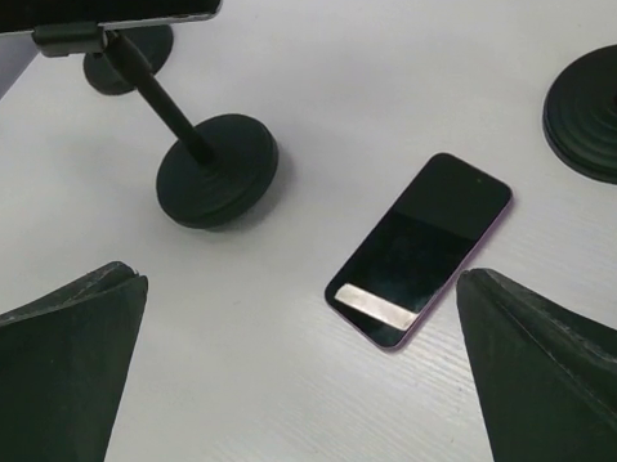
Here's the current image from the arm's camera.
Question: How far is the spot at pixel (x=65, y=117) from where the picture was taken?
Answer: approx. 61.9 centimetres

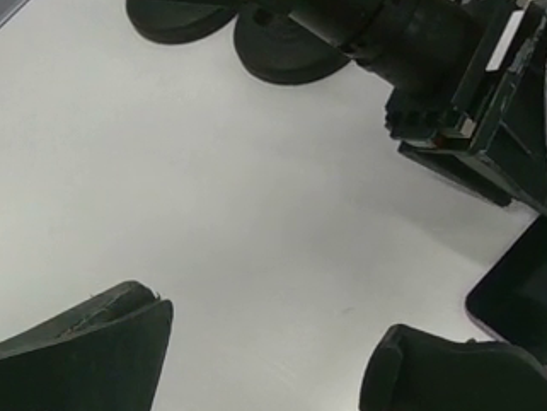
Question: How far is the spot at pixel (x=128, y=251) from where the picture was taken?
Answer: approx. 54.9 centimetres

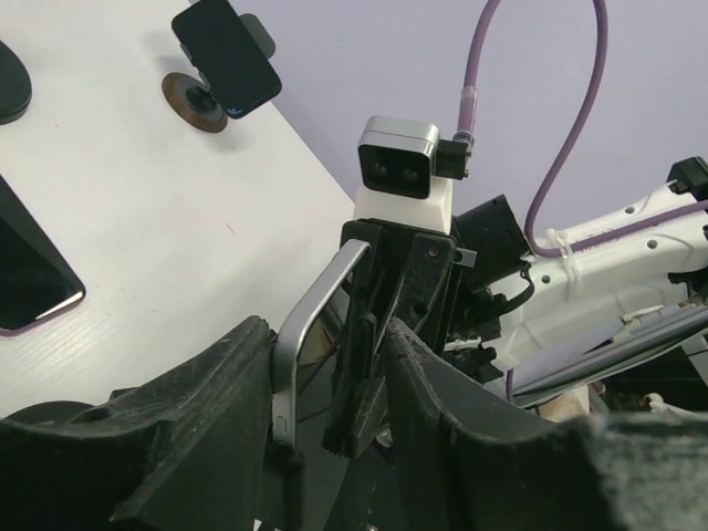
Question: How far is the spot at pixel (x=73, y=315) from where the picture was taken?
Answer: approx. 35.8 centimetres

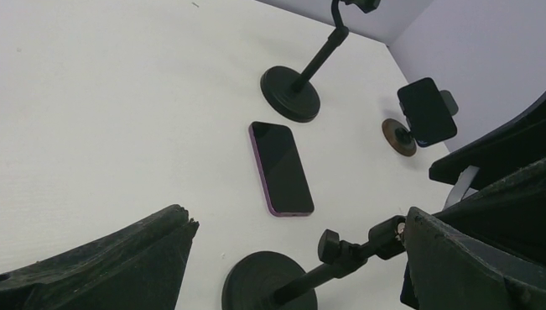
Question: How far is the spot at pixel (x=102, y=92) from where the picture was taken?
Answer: approx. 44.1 centimetres

